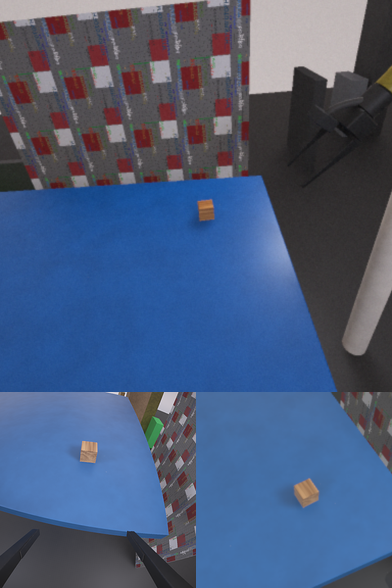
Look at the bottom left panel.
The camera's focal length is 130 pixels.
Looking through the camera, the cube @ <88, 451> is about 25.1 centimeters away.
The real-world distance between pixel <172, 520> and the cube @ <88, 451> is approximately 64.0 centimeters.
The camera's distance to pixel <53, 498> comes out to 21.2 centimeters.
Of the two, pixel <95, 500> and pixel <172, 520>, the farther is pixel <172, 520>.
Checking pixel <29, 569> against pixel <124, 503>, the farther from the camera turns out to be pixel <29, 569>.
The estimated depth of pixel <61, 578> from the camera is 79.1 centimeters.
A straight line from pixel <53, 498> to pixel <61, 578> would be 87.8 centimeters long.
